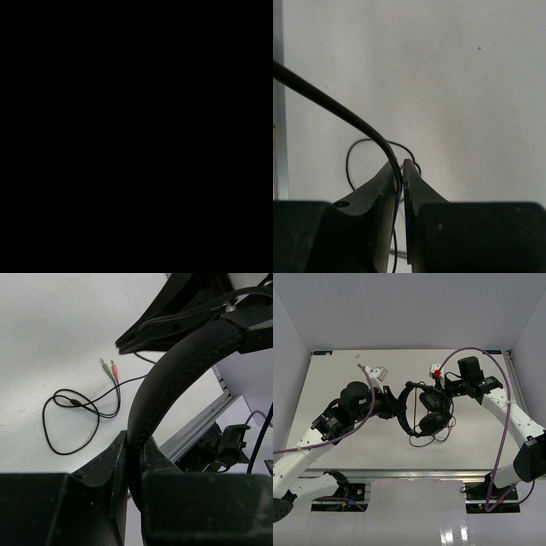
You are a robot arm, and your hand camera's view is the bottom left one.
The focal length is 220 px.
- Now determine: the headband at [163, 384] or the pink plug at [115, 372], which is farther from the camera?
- the pink plug
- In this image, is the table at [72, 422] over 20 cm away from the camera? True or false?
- true
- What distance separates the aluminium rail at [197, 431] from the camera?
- roughly 60 cm
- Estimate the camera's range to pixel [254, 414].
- roughly 76 cm
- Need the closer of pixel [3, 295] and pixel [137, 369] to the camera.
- pixel [3, 295]
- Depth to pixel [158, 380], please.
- roughly 10 cm
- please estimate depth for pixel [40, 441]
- roughly 39 cm
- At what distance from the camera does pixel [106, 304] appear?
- roughly 53 cm
